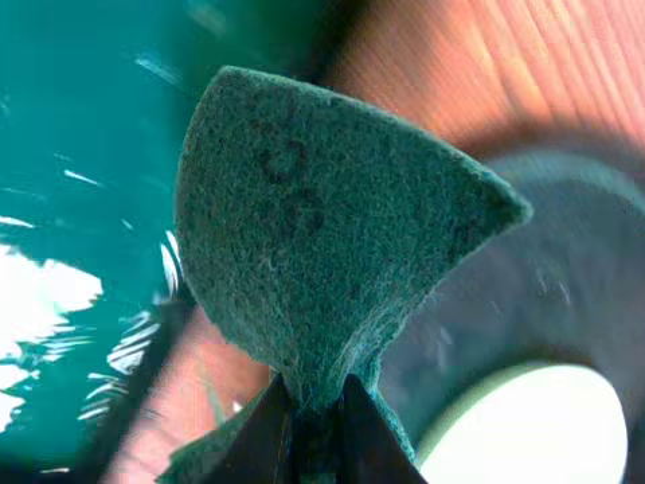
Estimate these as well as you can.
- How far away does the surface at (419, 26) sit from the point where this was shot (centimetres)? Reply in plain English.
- The distance from the camera to the surface at (419, 26) is 21.0 centimetres.
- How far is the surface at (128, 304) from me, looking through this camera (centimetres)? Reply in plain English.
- From the lens, the surface at (128, 304) is about 18.8 centimetres away.
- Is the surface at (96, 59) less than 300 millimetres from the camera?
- Yes
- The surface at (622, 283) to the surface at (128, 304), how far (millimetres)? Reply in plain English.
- A string stretched from the surface at (622, 283) to the surface at (128, 304) would measure 320 millimetres.
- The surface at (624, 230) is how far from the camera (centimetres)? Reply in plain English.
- From the lens, the surface at (624, 230) is about 29.4 centimetres away.
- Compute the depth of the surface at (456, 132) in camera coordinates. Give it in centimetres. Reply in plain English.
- Measured from the camera, the surface at (456, 132) is 23.3 centimetres away.
